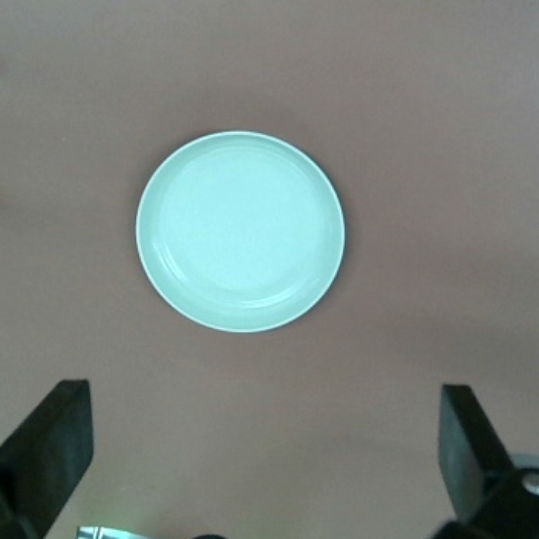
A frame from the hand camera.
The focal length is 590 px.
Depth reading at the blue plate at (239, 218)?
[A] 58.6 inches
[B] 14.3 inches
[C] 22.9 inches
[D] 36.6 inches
C
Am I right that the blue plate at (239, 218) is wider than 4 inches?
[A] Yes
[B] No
A
